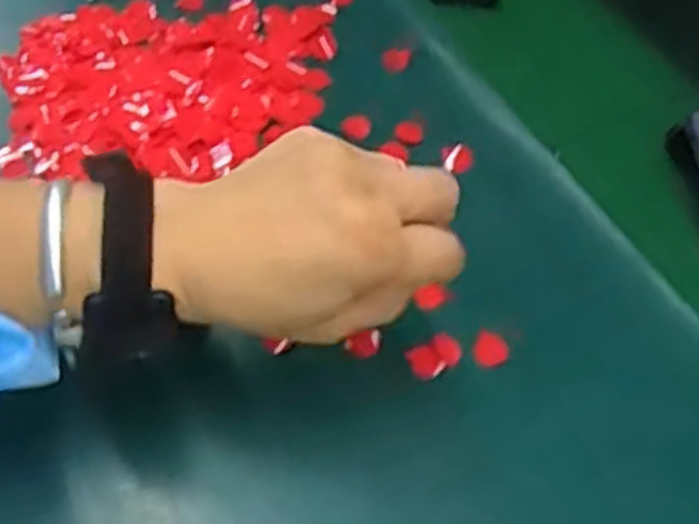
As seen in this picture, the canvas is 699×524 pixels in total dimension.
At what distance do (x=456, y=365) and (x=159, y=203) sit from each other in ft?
0.574

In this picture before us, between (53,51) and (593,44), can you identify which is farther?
(593,44)

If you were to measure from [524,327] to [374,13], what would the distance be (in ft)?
0.780

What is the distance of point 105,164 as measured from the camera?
1.182ft

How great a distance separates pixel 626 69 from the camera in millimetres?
588

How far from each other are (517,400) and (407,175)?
5.43 inches

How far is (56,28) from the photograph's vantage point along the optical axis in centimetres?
55.1

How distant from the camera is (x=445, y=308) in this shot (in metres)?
0.469

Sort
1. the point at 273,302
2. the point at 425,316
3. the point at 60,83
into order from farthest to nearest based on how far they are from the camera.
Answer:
the point at 60,83 → the point at 425,316 → the point at 273,302

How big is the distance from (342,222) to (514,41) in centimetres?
32.2

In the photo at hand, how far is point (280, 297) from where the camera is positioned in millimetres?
352

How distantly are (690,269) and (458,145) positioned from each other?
14.0 cm

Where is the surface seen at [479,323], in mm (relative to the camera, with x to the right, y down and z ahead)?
(63, 30, 468)

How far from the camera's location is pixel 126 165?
361mm

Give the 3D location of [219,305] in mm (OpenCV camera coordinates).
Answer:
(-51, 17, 358)

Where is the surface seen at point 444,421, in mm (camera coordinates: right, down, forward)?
(43, 73, 440)

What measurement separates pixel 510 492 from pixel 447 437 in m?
0.035

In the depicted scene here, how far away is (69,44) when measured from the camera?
0.544 m

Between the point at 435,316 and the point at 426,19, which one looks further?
the point at 426,19

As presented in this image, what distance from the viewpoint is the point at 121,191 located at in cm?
36.2

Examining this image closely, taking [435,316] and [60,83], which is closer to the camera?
[435,316]

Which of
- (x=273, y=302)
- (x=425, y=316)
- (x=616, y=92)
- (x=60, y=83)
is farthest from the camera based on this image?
(x=616, y=92)

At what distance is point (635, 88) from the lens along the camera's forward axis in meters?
0.580
